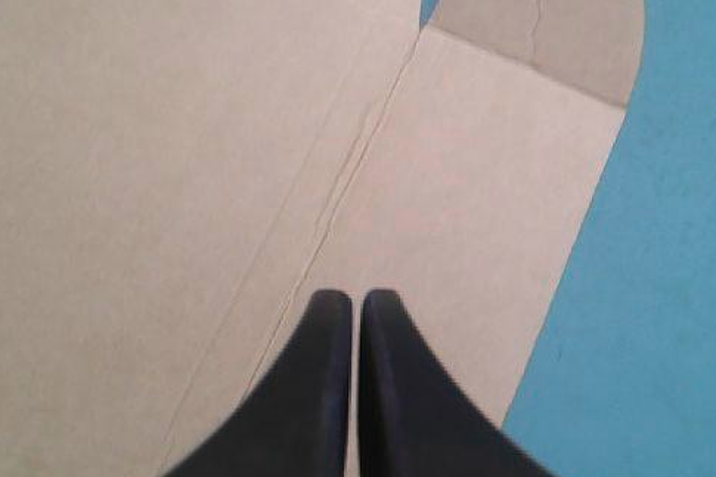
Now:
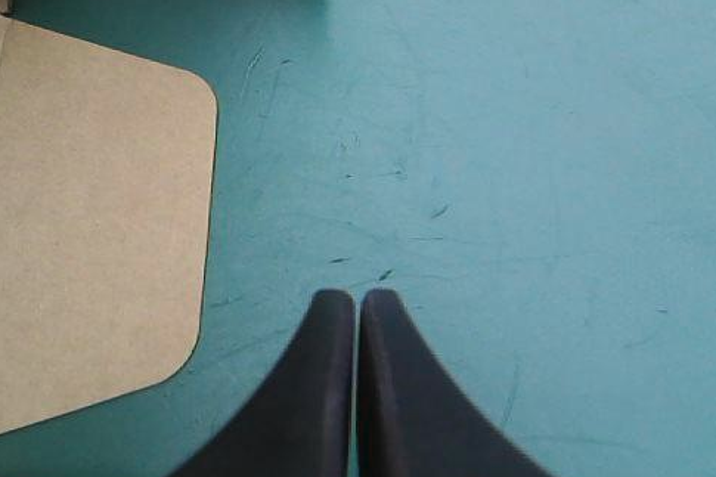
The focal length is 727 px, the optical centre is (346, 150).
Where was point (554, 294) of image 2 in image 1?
out of view
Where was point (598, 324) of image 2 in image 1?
out of view
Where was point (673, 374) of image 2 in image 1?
out of view
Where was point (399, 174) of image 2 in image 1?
hidden
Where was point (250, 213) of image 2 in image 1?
hidden
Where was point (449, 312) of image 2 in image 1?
out of view
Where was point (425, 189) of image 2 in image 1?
hidden
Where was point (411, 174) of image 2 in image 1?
hidden
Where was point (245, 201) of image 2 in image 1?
hidden
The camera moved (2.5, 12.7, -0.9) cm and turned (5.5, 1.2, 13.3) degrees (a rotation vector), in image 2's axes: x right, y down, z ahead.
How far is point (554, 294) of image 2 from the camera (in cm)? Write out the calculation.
Match in image 1: out of view, so can't triangulate
Estimated depth ≈ 27.3 cm
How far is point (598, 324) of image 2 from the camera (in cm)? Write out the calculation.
Match in image 1: out of view, so can't triangulate
Estimated depth ≈ 26.9 cm
